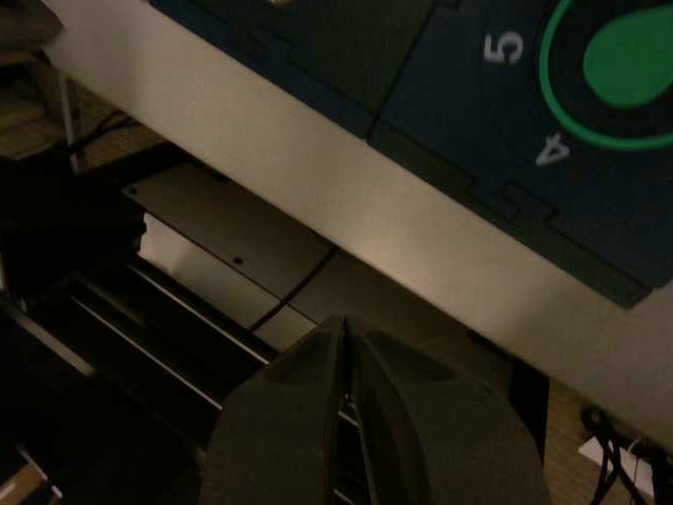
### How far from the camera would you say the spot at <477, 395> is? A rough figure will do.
Approximately 3 in

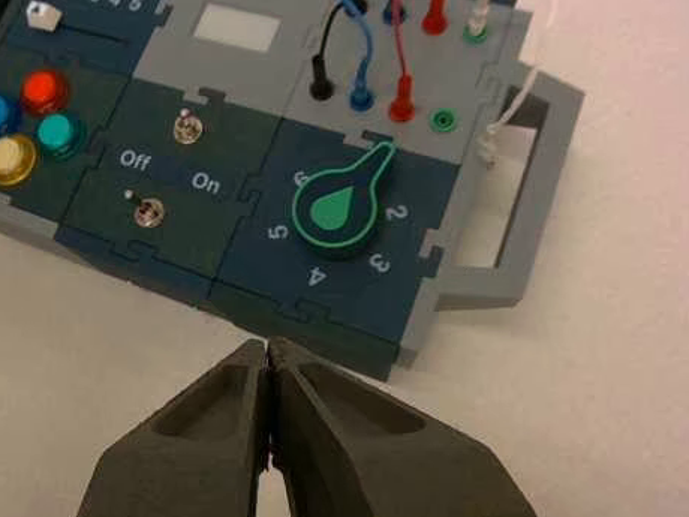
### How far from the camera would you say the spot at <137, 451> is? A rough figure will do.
Approximately 3 in

